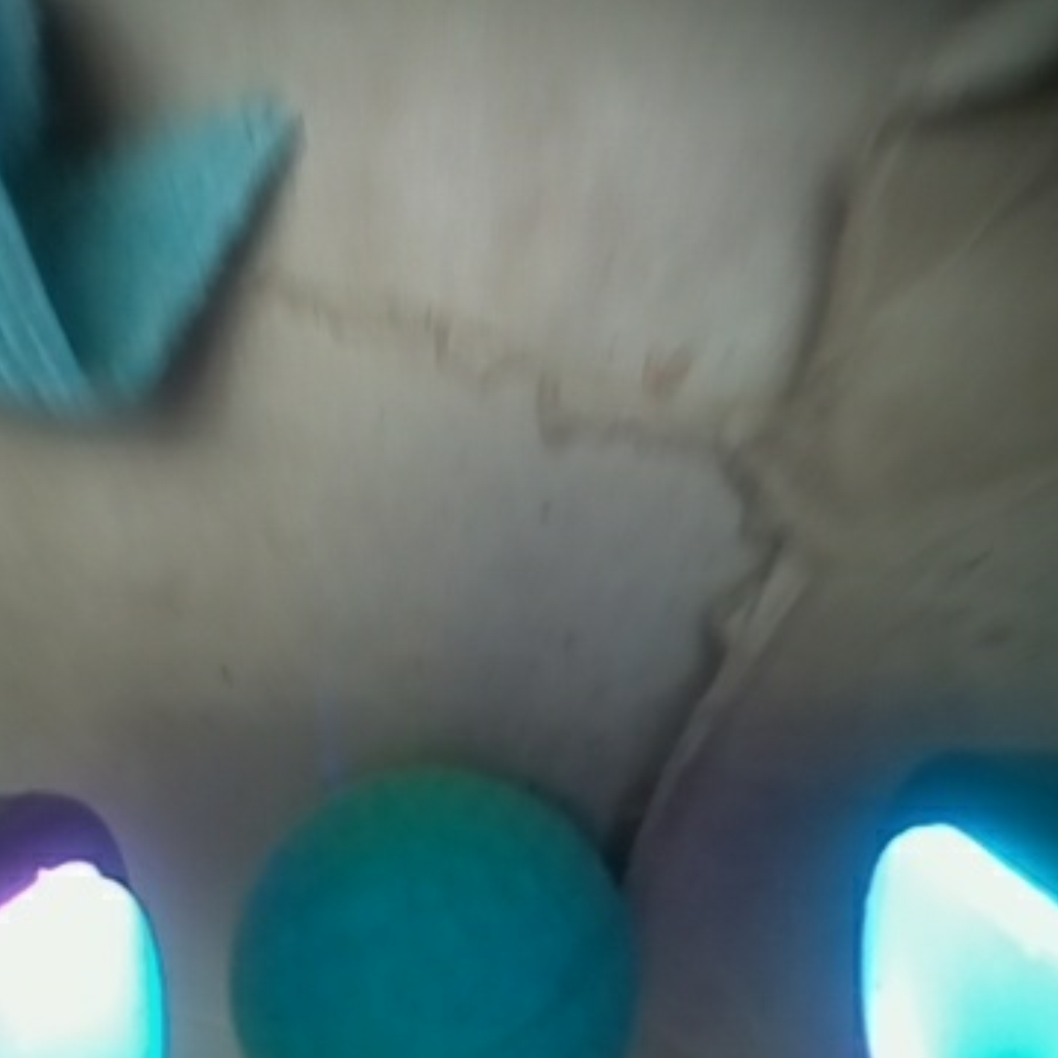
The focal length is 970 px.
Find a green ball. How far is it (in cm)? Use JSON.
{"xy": [432, 992], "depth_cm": 8.4}
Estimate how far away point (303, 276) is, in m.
0.11
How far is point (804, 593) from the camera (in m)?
0.11
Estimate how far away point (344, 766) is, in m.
0.12
